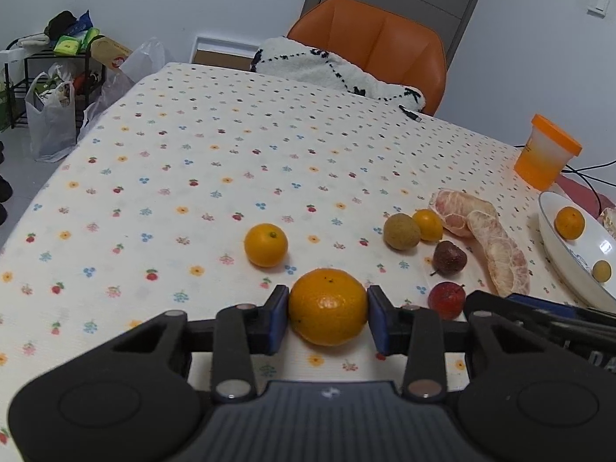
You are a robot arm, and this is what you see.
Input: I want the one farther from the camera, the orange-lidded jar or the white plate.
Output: the orange-lidded jar
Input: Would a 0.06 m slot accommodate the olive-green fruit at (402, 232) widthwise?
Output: yep
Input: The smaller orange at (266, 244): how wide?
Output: 0.024 m
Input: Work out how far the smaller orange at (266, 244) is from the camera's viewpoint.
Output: 0.174 m
